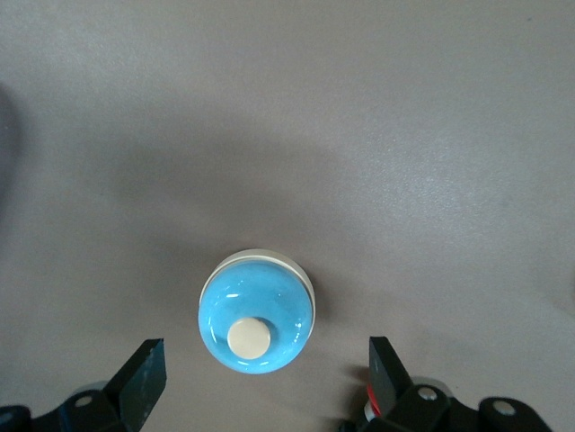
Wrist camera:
Could you tell me the width of the blue bell located at column 257, row 310? Around 5.6 centimeters
